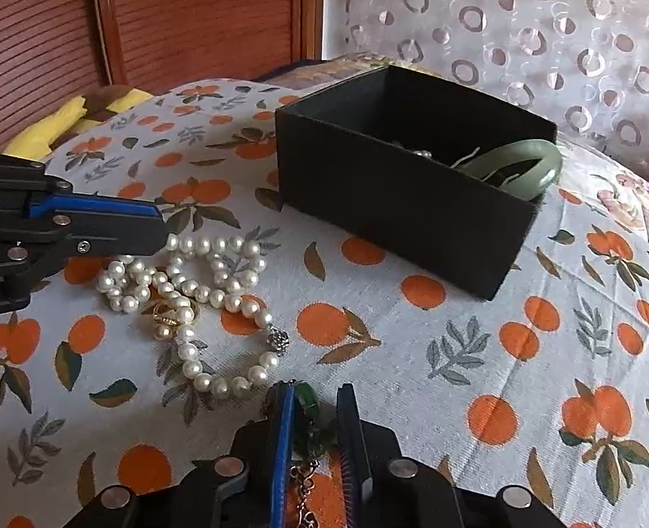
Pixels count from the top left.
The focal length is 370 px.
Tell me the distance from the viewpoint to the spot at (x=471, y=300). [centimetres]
From where the picture was taken, the spot at (x=471, y=300) is about 16.4 cm away.

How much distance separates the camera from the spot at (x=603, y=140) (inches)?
The spot at (x=603, y=140) has a depth from the camera of 57.3 in.

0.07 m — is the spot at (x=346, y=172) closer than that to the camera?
No.

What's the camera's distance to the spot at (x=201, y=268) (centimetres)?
The depth of the spot at (x=201, y=268) is 17.3 cm.

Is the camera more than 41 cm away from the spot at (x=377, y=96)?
No.

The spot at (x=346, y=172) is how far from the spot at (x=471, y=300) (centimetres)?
Measured in 3D, the distance from the spot at (x=471, y=300) to the spot at (x=346, y=172) is 8.3 cm.

